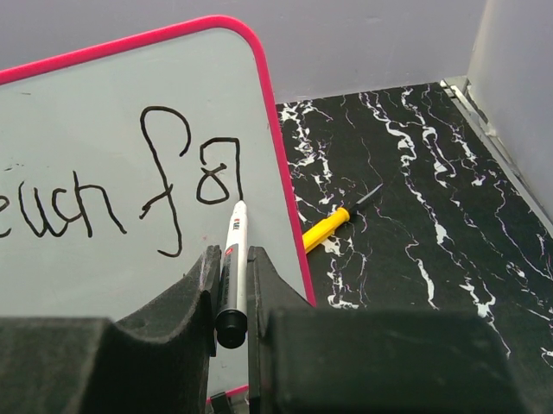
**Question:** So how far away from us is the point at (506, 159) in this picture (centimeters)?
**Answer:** Estimated at 54 centimeters.

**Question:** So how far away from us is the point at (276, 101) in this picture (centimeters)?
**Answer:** Estimated at 63 centimeters.

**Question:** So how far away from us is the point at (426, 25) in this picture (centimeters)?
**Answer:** Estimated at 57 centimeters.

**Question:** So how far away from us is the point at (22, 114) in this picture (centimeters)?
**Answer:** Estimated at 19 centimeters.

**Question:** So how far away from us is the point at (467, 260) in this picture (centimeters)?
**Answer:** Estimated at 40 centimeters.

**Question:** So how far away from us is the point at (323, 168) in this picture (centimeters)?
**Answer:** Estimated at 51 centimeters.

